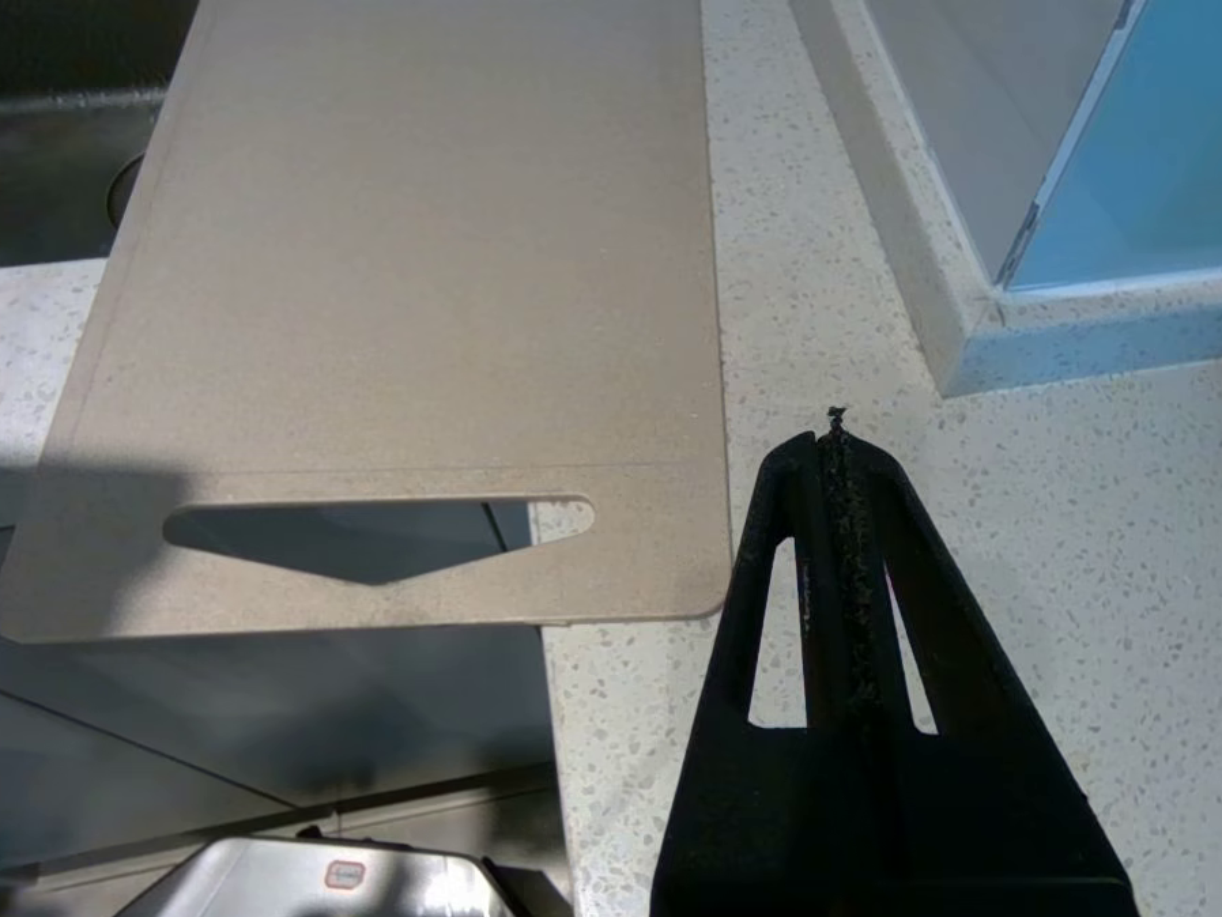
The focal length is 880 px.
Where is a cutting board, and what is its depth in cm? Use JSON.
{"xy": [414, 259], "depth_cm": 38.0}
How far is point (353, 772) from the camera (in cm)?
93.1
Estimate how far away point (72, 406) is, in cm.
33.9
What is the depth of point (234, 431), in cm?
33.6
